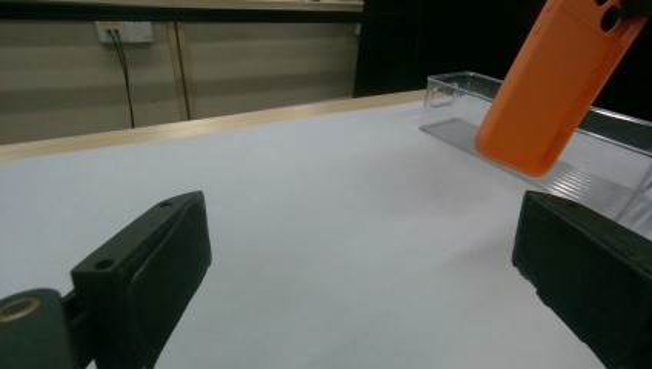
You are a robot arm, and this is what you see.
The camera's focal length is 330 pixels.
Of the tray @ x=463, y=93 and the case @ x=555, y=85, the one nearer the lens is the case.
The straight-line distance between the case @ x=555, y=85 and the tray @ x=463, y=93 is 0.163m.
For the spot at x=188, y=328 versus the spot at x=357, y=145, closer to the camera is the spot at x=188, y=328.
